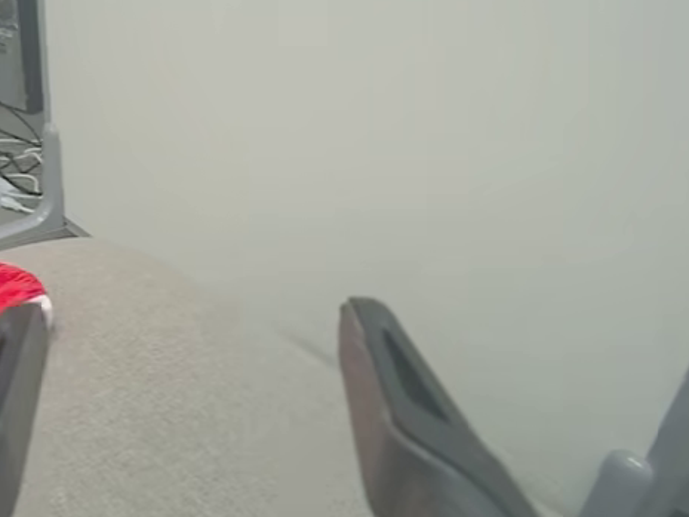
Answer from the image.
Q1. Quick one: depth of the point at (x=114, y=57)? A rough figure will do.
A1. Looks like 968 mm.

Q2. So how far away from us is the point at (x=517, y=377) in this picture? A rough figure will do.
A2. Approximately 712 mm.

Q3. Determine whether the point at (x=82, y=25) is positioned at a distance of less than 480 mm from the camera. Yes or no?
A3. no

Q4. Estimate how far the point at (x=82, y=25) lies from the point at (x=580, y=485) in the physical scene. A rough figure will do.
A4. About 842 mm apart.

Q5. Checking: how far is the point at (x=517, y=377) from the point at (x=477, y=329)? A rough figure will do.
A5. Best guess: 54 mm.

